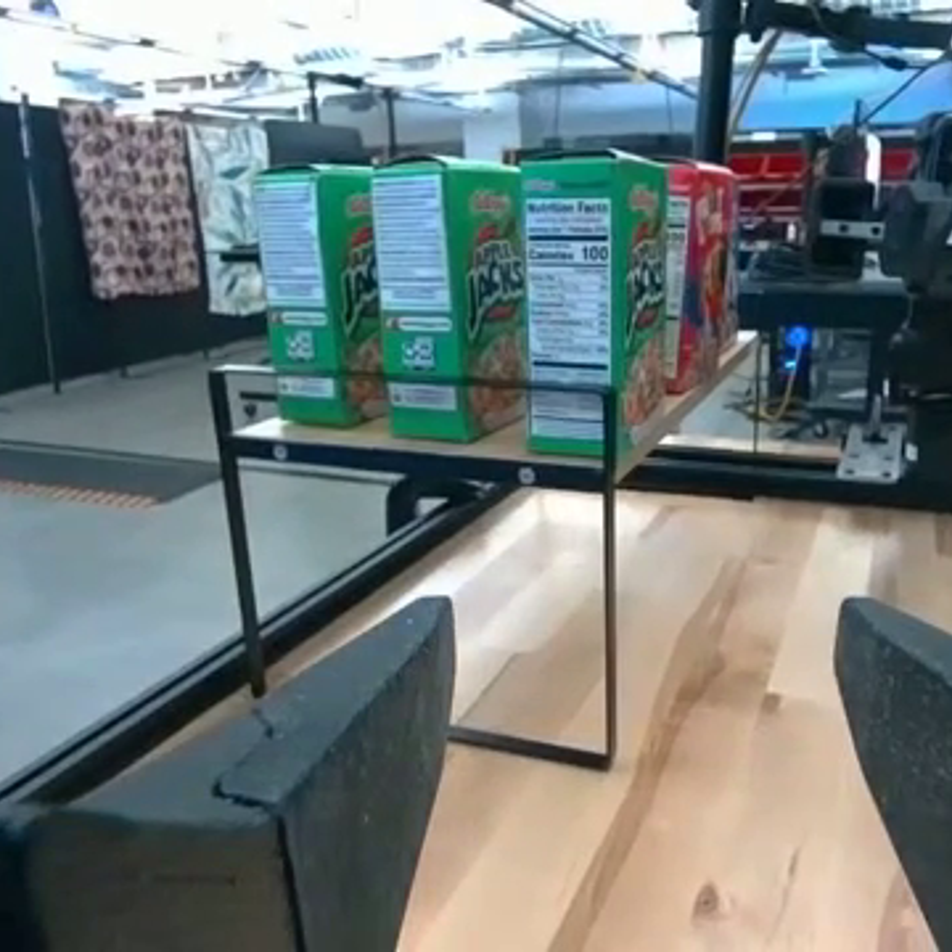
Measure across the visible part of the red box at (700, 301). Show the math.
True span ≈ 12.0 cm
Endpoints: (700, 165), (700, 379)
Apparent span = 379 − 165 = 214 px
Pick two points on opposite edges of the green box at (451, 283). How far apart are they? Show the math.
True span ≈ 12.0 cm
Endpoints: (445, 161), (459, 441)
Apparent span = √((459 − 445)² + (441 − 161)²) = 280 px
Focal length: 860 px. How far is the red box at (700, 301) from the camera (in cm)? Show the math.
Distance = focal length × true span / apparent span = 860 × 12.0 / 214 = 48.2 cm
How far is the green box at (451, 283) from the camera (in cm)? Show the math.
Distance = focal length × true span / apparent span = 860 × 12.0 / 280 = 36.9 cm
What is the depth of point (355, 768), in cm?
7.0
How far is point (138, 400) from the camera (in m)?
4.975
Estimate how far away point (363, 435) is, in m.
0.407
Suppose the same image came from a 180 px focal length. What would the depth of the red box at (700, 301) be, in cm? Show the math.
Distance = focal length × true span / apparent span = 180 × 12.0 / 214 = 10.1 cm
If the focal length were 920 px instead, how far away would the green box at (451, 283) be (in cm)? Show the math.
Distance = focal length × true span / apparent span = 920 × 12.0 / 280 = 39.4 cm
